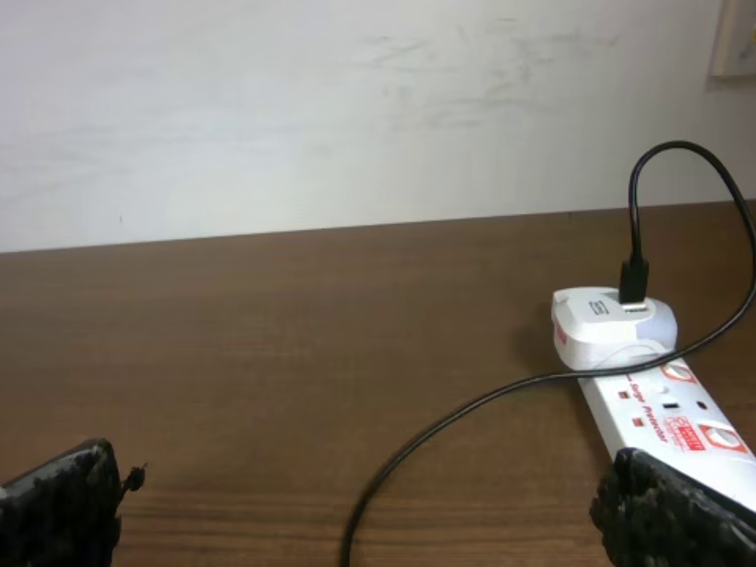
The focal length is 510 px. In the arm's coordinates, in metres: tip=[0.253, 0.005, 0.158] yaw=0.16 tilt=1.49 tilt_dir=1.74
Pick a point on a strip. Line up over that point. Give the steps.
Strip: at (679, 429)
Spot straight below the gripper: below the picture
Error right in the picture ≈ 0.153 m
Error up in the picture ≈ 0.137 m
Picture right, in the arm's axes = (cos(yaw), sin(yaw)) = (cos(0.16), sin(0.16)) = (0.987, 0.159)
Picture up, in the arm's axes = (-sin(yaw), cos(yaw)) = (-0.159, 0.987)
Move = error right * picture right + error up * picture up = 0.153 * (0.987, 0.159) + 0.137 * (-0.159, 0.987) = (0.129, 0.160) m
Goal = tip + move = (0.253, 0.005) + (0.129, 0.160) = (0.382, 0.165) m
Length of the move = sqrt(0.129^2 + 0.160^2) = 0.206 m
Already lined up (within 0.02 m)? 0.206 >= 0.02, so no
